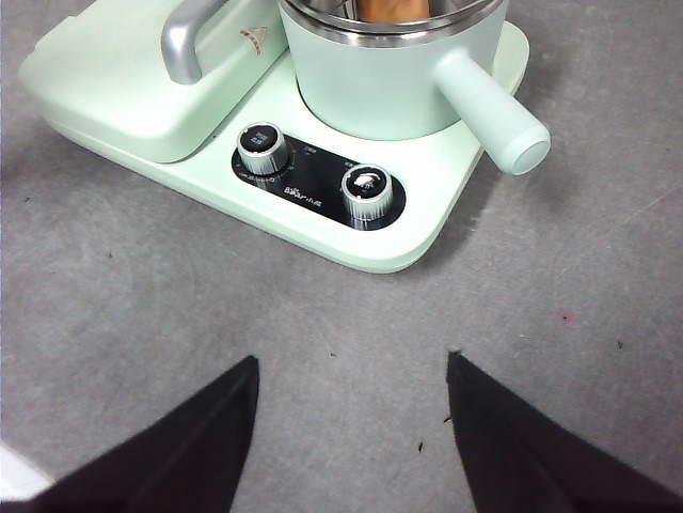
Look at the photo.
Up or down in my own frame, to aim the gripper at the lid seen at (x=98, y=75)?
up

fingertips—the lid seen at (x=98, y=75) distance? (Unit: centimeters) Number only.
34.8

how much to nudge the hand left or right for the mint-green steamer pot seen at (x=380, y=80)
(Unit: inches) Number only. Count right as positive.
+0.7

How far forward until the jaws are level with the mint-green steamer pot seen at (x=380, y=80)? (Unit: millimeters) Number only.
221

